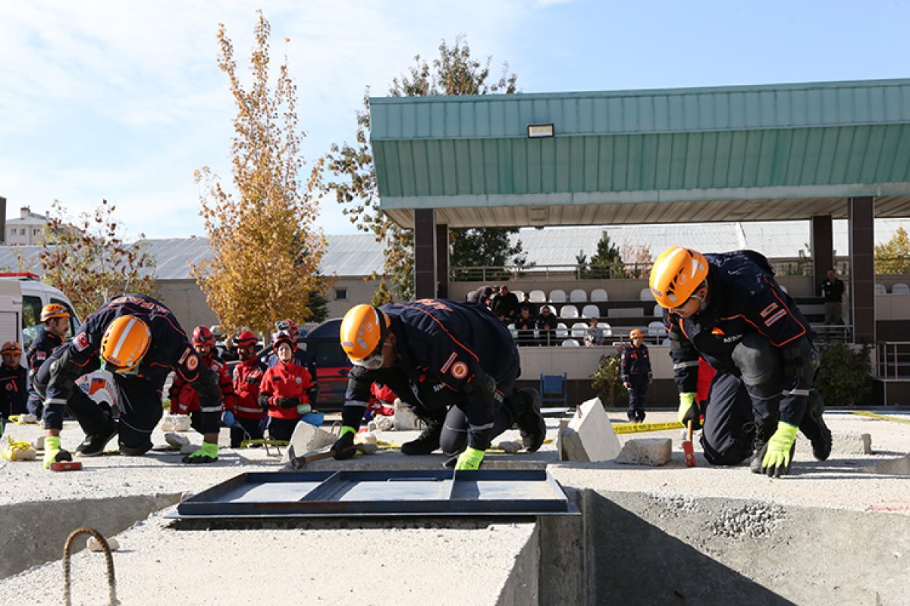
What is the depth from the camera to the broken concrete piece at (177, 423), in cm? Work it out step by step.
Edge pixels: (160, 423), (191, 422)
Real span across the view ≈ 36.5 cm
Span in the image = sqrt((191 - 160)^2 + (423 - 422)^2) = 31 px
Focal length ≈ 920 px
Depth = focal length * real span / span in the image = 920 * 36.5 / 31 = 1083.2 cm
